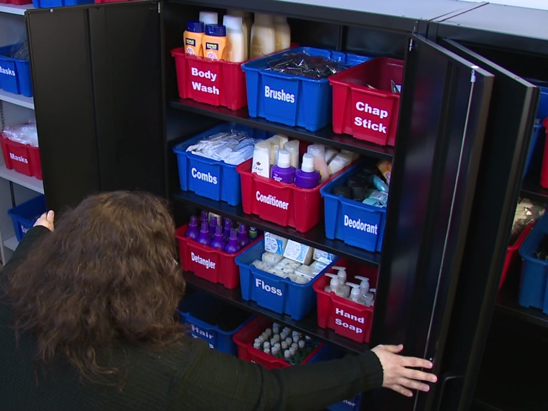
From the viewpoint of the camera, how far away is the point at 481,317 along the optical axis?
3.93 ft

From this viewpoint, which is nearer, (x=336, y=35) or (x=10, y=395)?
(x=10, y=395)

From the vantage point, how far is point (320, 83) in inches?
72.2

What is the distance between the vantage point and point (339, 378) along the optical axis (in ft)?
4.66

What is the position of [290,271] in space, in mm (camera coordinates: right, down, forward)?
(62, 257, 2273)

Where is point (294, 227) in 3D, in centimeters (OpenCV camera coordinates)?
(7, 8, 208)

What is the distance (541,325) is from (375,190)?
25.9 inches

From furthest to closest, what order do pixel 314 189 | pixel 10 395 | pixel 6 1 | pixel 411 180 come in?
pixel 6 1 → pixel 314 189 → pixel 411 180 → pixel 10 395

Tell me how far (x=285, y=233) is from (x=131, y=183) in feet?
2.01

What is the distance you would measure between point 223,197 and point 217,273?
0.33m

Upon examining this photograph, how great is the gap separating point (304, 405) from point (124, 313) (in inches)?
19.9

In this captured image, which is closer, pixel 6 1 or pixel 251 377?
pixel 251 377

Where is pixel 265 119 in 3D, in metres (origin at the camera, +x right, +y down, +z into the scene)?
(-0.03, -0.30, 2.02)

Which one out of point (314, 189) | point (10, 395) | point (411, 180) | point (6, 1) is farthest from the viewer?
point (6, 1)

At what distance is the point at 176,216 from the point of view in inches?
97.1

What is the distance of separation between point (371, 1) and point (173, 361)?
129cm

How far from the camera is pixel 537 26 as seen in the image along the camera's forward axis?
61.8 inches

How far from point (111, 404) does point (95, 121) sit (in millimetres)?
1089

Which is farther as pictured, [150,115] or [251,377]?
[150,115]

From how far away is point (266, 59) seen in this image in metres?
2.02

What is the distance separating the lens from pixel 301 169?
2.01m

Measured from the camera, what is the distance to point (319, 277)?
213 centimetres

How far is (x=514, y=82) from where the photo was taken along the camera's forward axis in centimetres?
105
